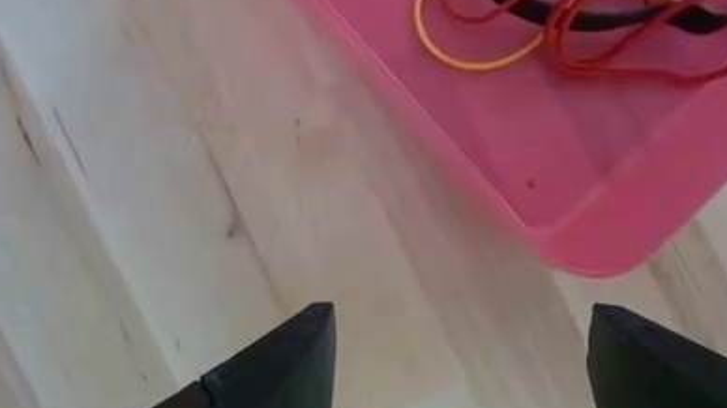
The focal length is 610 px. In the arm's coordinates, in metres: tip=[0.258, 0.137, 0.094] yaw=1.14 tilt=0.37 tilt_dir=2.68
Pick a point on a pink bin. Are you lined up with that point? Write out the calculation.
Pink bin: pixel (596, 160)
Spot straight below the gripper: (444, 292)
Error right in the image ≈ 0.055 m
Error up in the image ≈ 0.048 m
Image right, in the arm's axes = (cos(yaw), sin(yaw)) = (cos(1.14), sin(1.14)) = (0.418, 0.909)
Image up, in the arm's axes = (-sin(yaw), cos(yaw)) = (-0.909, 0.418)
Move = error right · image right + error up · image up = 0.055 · (0.418, 0.909) + 0.048 · (-0.909, 0.418) = (-0.021, 0.070) m
Target = tip + move = (0.258, 0.137) + (-0.021, 0.070) = (0.237, 0.207) m
Length of the move = √((-0.021)² + 0.070²) = 0.073 m
Lined up (within 0.02 m)? 0.073 ≥ 0.02, so no
